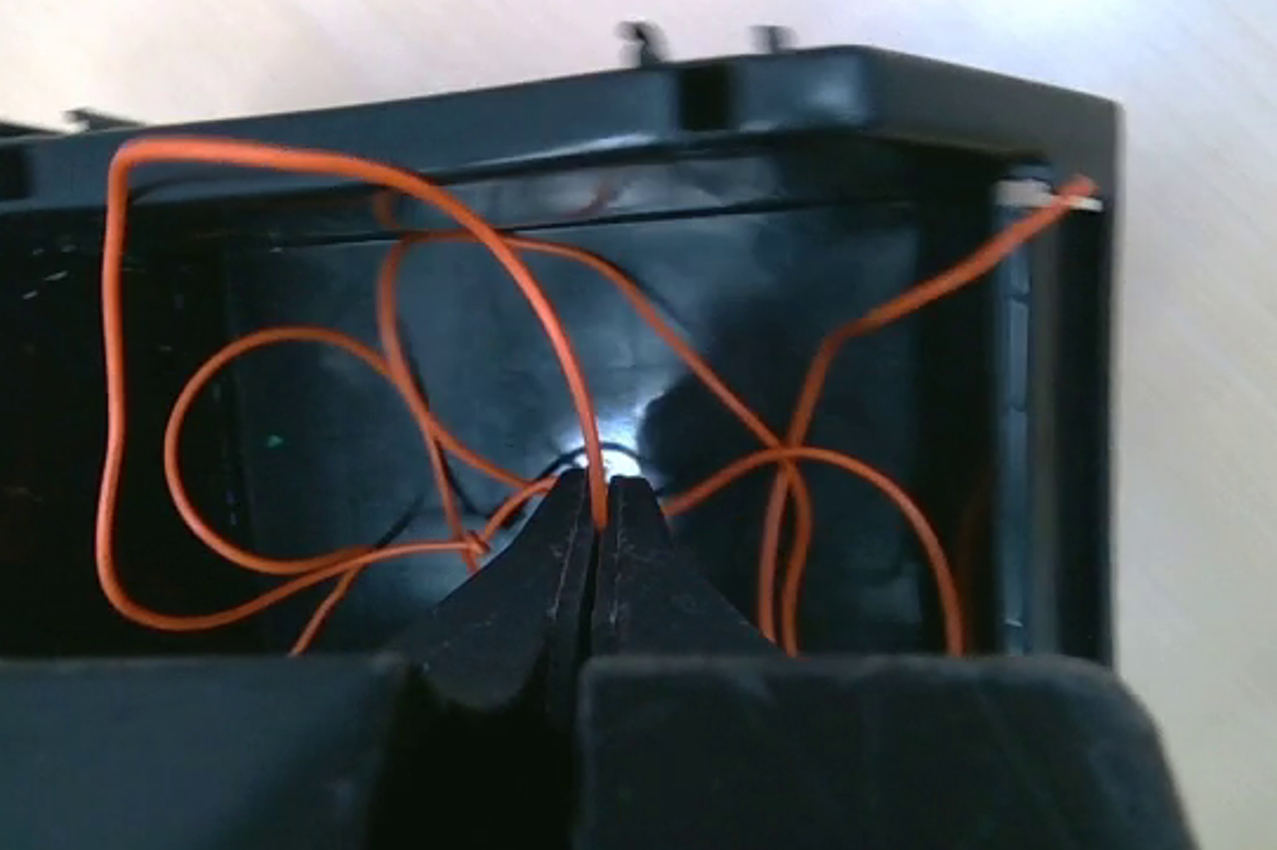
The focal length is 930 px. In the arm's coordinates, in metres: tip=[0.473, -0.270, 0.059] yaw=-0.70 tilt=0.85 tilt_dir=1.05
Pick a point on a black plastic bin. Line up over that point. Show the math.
Black plastic bin: at (790, 238)
Spot straight below the gripper: (639, 464)
Offset right in the image ≈ 0.028 m
Offset up in the image ≈ 0.041 m
Image right, in the arm's axes = (cos(yaw), sin(yaw)) = (cos(-0.70), sin(-0.70)) = (0.765, -0.644)
Image up, in the arm's axes = (-sin(yaw), cos(yaw)) = (0.644, 0.765)
Move = offset right × image right + offset up × image up = 0.028 × (0.765, -0.644) + 0.041 × (0.644, 0.765) = (0.048, 0.013) m
Goal = tip + move = (0.473, -0.270) + (0.048, 0.013) = (0.521, -0.257) m
Distance to move = √(0.048² + 0.013²) = 0.050 m
Lined up already (within 0.02 m)? 0.050 ≥ 0.02, so no
